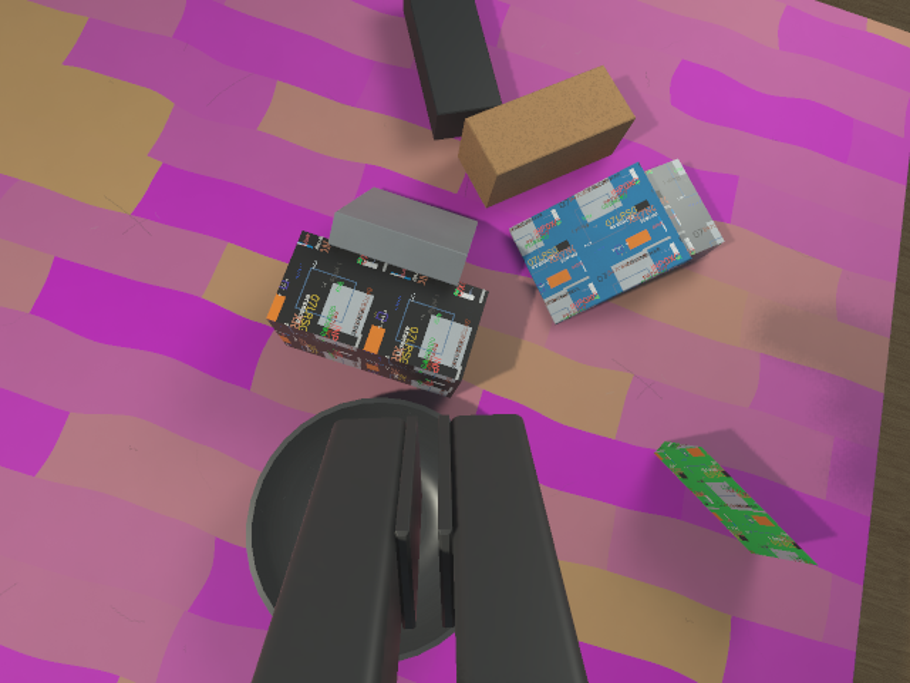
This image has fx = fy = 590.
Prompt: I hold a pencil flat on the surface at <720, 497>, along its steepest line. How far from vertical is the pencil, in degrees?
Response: 0 deg

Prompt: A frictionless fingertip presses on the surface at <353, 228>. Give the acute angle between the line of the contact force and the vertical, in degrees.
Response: 38 deg

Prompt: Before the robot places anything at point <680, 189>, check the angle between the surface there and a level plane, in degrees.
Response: 0 deg

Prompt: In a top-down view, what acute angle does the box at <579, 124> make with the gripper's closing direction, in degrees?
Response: 25 deg

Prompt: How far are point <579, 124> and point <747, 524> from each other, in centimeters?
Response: 28 cm

